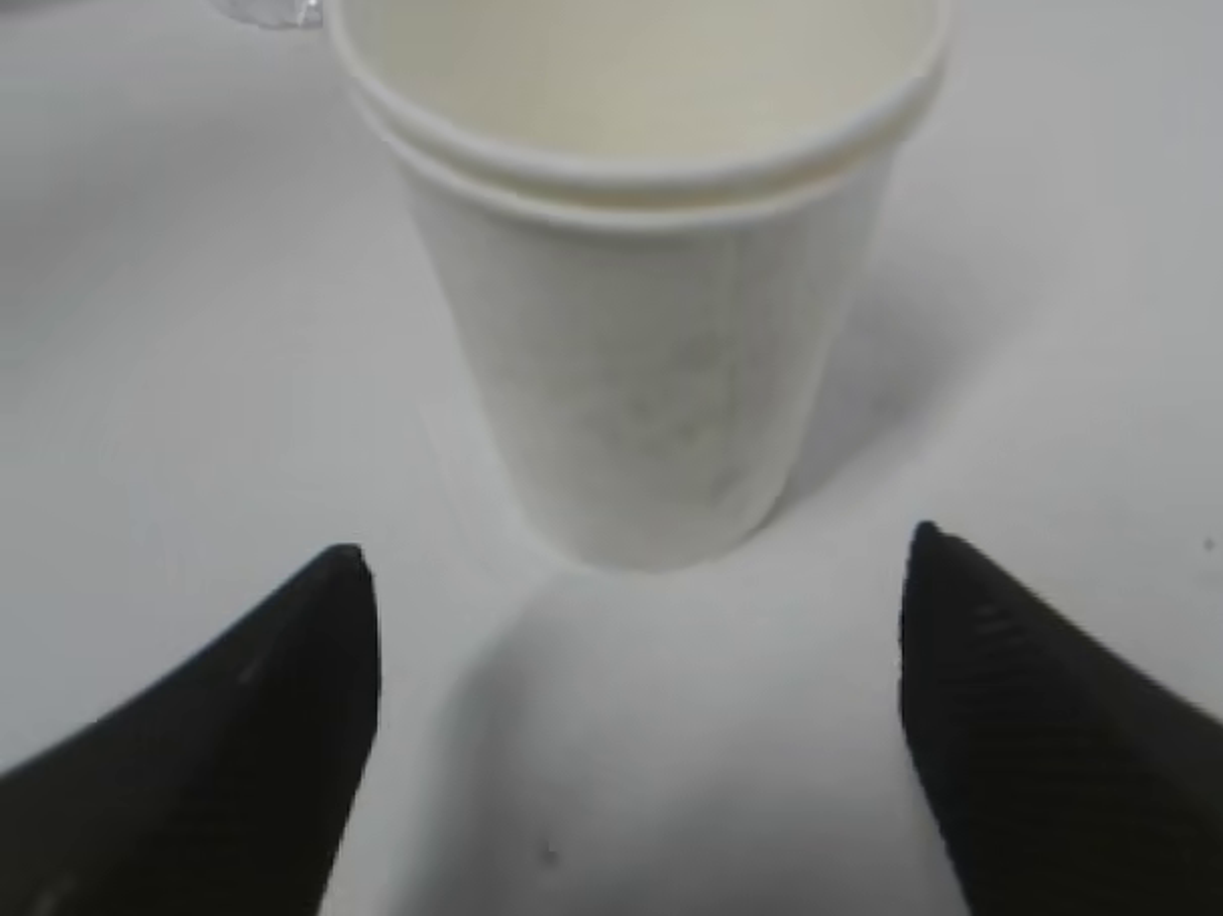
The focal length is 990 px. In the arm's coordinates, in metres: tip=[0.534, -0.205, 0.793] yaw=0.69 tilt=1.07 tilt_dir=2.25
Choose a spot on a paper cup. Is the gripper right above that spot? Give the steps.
Paper cup: at (648, 331)
Going straight down, the gripper lands at: (631, 717)
Error right in the picture: about 0.001 m
Error up in the picture: about 0.026 m
Picture right, in the arm's axes = (cos(yaw), sin(yaw)) = (cos(0.69), sin(0.69)) = (0.771, 0.637)
Picture up, in the arm's axes = (-sin(yaw), cos(yaw)) = (-0.637, 0.771)
Move = error right * picture right + error up * picture up = 0.001 * (0.771, 0.637) + 0.026 * (-0.637, 0.771) = (-0.016, 0.021) m
Goal = tip + move = (0.534, -0.205) + (-0.016, 0.021) = (0.518, -0.184) m
Distance to move = sqrt((-0.016)^2 + 0.021^2) = 0.026 m
Lined up (within 0.02 m)? 0.026 >= 0.02, so no
